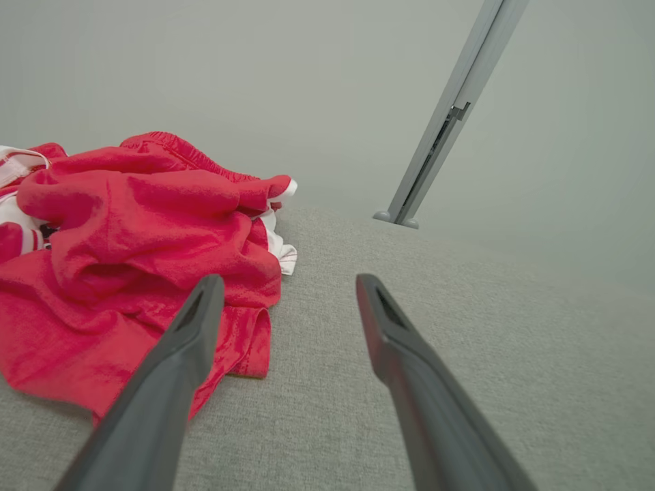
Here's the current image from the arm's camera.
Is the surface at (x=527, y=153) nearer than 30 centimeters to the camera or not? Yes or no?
no
